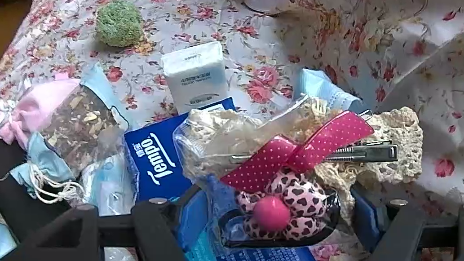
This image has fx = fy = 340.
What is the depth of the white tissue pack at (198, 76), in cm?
28.9
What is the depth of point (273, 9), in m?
0.407
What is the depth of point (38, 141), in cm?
22.1
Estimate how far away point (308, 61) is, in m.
0.366
